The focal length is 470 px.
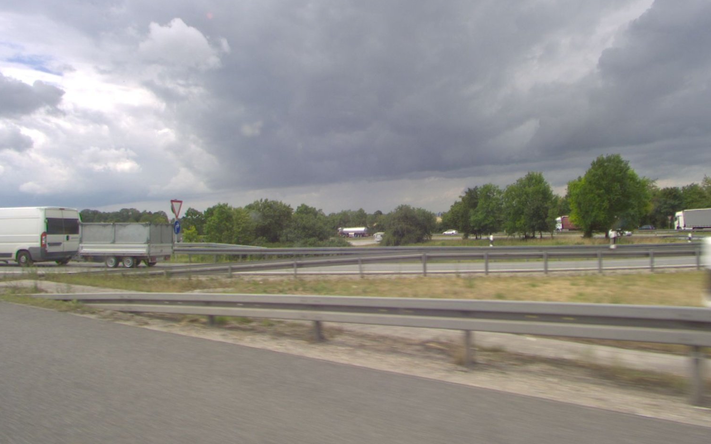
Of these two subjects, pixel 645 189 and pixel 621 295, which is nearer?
pixel 621 295

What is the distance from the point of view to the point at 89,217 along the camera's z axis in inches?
823

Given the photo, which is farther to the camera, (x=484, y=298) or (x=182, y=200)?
(x=182, y=200)

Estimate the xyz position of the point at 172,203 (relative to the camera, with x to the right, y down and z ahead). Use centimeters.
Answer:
(-967, -95, 2487)

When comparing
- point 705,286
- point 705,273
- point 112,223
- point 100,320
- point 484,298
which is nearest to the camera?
point 100,320

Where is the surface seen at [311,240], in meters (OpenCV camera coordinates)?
(-6.78, 2.73, 71.97)

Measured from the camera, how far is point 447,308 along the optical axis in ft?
28.3

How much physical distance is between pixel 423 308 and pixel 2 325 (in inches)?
270

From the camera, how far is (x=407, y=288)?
11.6 metres

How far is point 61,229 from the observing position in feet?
64.1

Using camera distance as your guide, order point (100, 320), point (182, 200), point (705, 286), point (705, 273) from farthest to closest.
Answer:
1. point (182, 200)
2. point (705, 273)
3. point (705, 286)
4. point (100, 320)

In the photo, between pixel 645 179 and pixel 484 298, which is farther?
pixel 645 179

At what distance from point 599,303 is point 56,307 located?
33.4 feet

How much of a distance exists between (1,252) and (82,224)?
3114 millimetres

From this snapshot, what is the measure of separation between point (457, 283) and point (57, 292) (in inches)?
390

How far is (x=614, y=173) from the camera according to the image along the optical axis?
214 feet

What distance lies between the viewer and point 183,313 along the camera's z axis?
23.5ft

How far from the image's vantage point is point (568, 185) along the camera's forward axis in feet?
256

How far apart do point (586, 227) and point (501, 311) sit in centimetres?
6895

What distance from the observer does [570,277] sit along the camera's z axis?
14087 millimetres

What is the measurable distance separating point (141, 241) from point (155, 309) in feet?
40.6

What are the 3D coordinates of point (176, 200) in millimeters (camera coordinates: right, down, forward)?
(-9567, -1114, 25085)

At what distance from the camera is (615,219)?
217 ft
